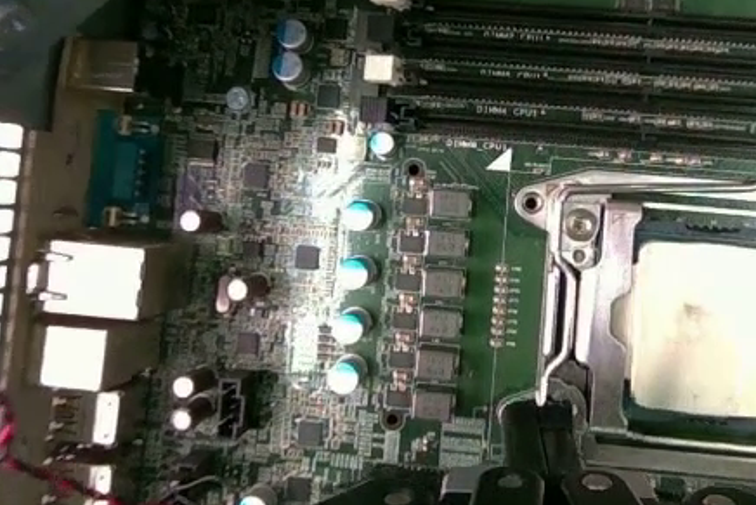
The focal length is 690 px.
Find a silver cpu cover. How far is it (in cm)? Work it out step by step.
Position in the image: (725, 328)
Opposite edges: (705, 475), (714, 178)
Size in pixels = sqrt((714 - 705)^2 + (475 - 178)^2) = 297 px
True size ≈ 7.6 cm
Distance = focal length * true size / size in pixels = 690 * 7.6 / 297 = 17.7 cm
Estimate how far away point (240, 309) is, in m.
0.185
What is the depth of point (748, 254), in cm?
17.2
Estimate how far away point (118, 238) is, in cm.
16.9
